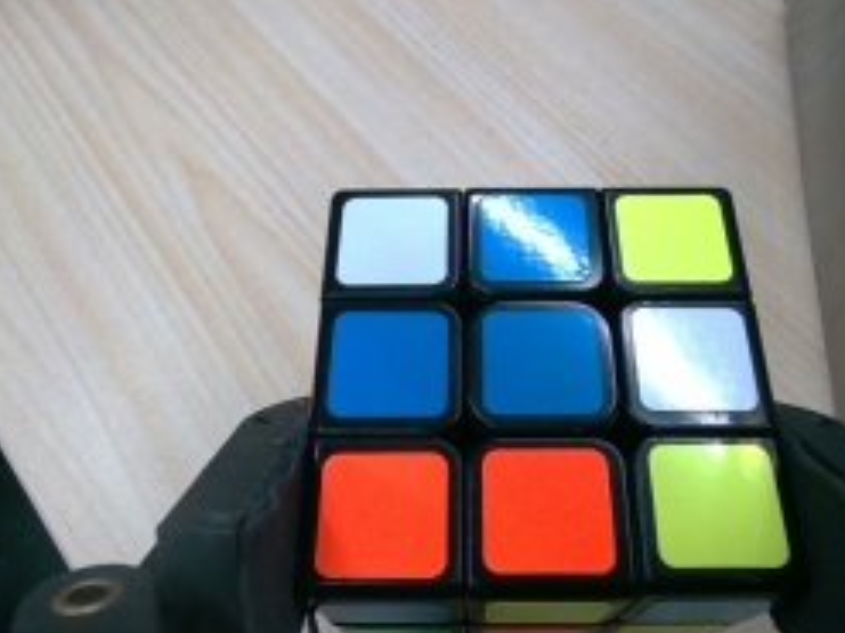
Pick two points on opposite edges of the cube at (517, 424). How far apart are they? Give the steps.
True size ≈ 5.4 cm
Edges: (313, 424), (774, 424)
Size in the image = 774 - 313 = 461 px
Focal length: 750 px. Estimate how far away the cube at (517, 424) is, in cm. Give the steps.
Depth = focal length · true size / size in the image = 750 · 5.4 / 461 = 8.8 cm
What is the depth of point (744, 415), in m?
0.09
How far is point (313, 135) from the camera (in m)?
0.19
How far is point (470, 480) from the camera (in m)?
0.09
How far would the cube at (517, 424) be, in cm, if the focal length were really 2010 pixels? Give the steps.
Depth = focal length · true size / size in the image = 2010 · 5.4 / 461 = 23.5 cm
